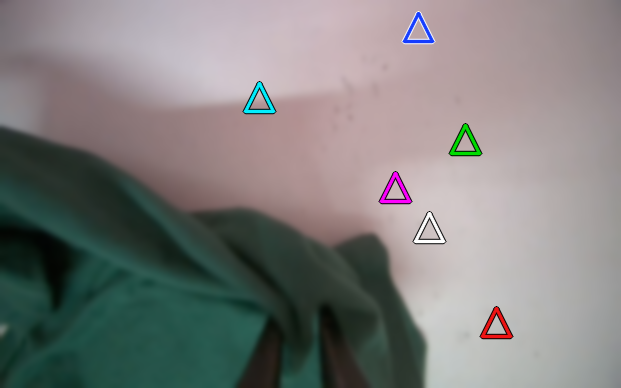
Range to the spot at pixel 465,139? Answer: 19.4 centimeters
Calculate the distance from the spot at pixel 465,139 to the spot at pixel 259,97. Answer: 19.6 centimeters
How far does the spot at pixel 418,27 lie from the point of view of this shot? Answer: 20.3 centimeters
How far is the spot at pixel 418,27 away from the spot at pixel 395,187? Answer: 14.3 centimeters
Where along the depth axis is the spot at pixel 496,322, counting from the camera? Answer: 18.7 centimeters
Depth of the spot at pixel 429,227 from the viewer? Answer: 19.5 centimeters
